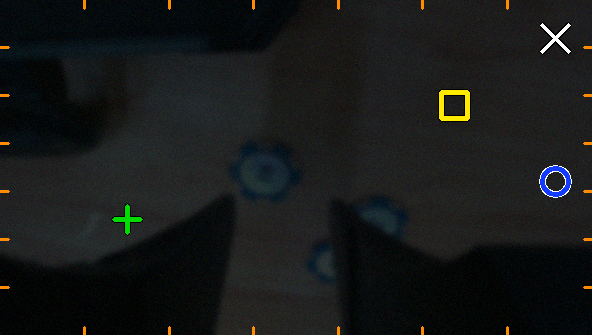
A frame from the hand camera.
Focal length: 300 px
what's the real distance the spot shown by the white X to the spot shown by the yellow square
around 0.047 m
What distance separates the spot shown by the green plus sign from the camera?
around 0.194 m
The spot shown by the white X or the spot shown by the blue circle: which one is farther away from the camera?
the spot shown by the blue circle
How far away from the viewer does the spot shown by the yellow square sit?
around 0.147 m
